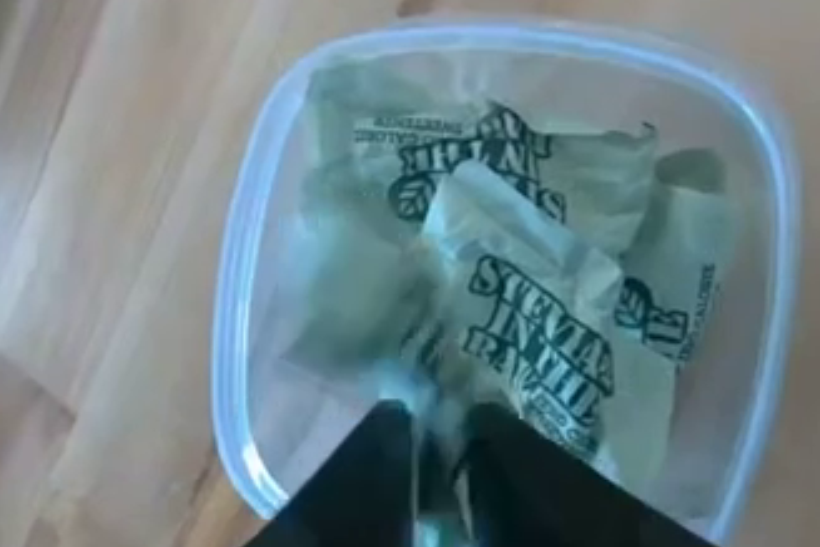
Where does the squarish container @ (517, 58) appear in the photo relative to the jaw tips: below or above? Above
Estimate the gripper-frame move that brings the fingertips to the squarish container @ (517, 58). Right: 12 mm, up: 47 mm, forward: 27 mm
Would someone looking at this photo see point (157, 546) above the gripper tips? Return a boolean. False
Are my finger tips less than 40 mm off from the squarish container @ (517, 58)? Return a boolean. False
